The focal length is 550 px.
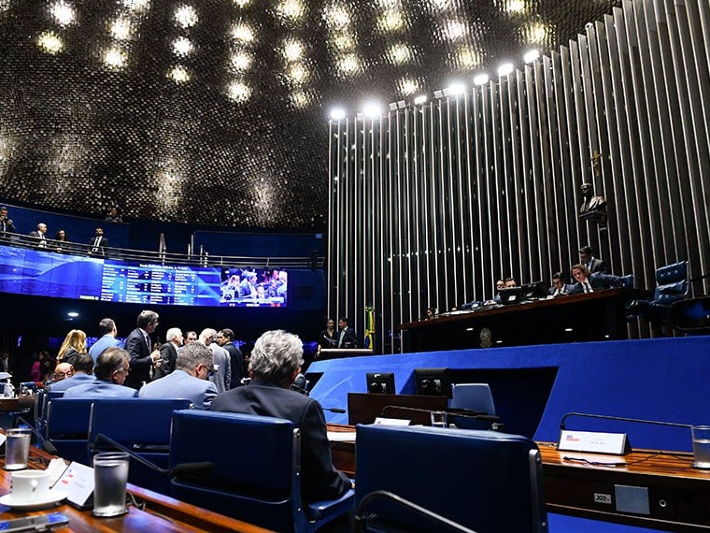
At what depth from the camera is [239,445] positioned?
59.6 inches

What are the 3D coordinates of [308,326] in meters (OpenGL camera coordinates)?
(-1.23, -1.61, -14.61)

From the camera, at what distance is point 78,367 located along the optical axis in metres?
3.78

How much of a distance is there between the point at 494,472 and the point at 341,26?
10326mm

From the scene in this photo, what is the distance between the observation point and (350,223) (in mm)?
12601

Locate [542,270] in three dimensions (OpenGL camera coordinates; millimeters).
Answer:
(2990, -68, -8755)

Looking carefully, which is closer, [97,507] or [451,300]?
[97,507]

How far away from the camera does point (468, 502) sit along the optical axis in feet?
3.39

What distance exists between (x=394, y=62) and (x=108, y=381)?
923cm

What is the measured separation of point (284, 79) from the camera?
38.9ft

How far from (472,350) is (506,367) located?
0.43m

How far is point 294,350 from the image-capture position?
6.62 feet

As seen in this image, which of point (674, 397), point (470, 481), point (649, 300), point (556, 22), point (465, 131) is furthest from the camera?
point (465, 131)

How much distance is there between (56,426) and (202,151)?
40.4ft

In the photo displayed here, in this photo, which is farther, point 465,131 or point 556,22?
point 465,131

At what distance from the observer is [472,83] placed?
35.8 ft

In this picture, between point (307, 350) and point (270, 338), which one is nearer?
point (270, 338)

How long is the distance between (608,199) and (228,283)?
29.2ft

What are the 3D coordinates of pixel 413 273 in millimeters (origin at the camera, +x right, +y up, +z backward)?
(1189, -143, -11166)

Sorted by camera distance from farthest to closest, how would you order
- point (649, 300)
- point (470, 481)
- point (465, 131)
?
point (465, 131)
point (649, 300)
point (470, 481)

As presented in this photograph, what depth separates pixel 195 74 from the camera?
11627 mm

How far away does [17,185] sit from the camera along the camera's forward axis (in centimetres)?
1348

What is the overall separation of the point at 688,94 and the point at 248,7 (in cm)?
718
